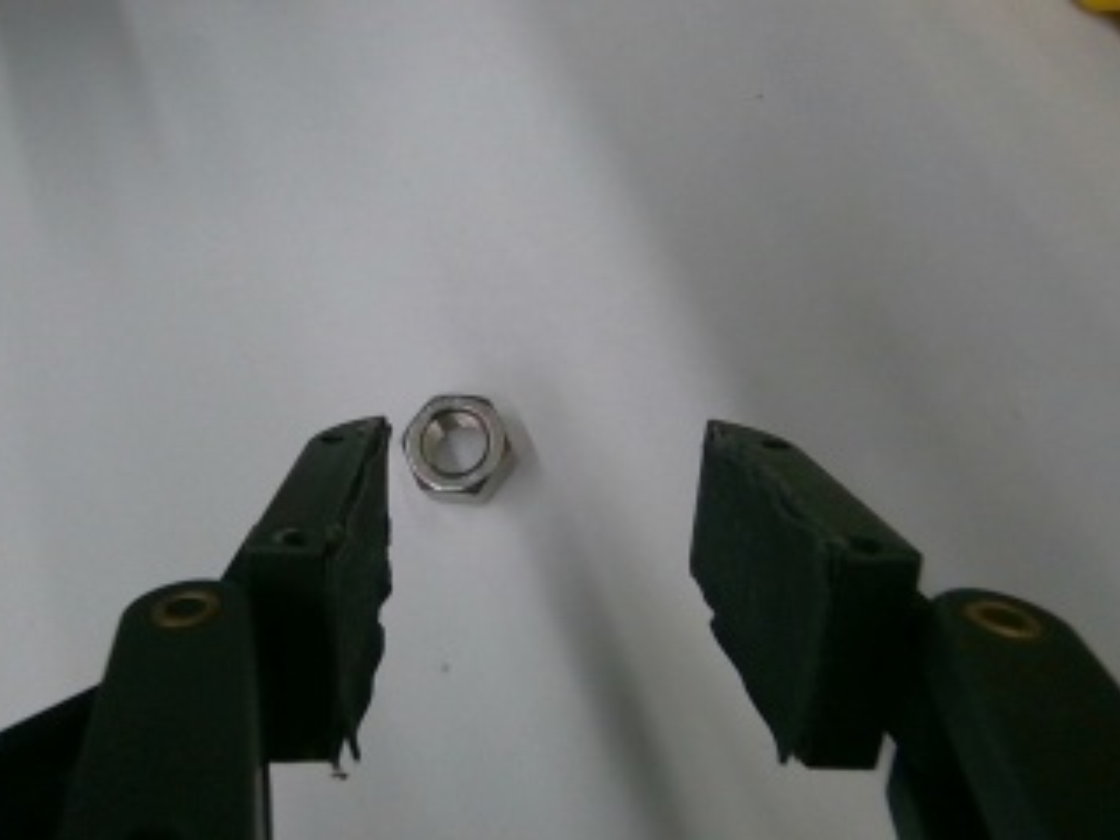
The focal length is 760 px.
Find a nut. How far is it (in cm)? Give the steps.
Pixel: (456, 481)
Edge pixels: (404, 449), (509, 449)
Span in the image = 509 - 404 = 105 px
Physical span ≈ 2.2 cm
Distance = focal length · physical span / span in the image = 760 · 2.2 / 105 = 15.9 cm
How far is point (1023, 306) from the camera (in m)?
0.156
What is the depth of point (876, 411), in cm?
15.5
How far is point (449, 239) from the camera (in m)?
0.184
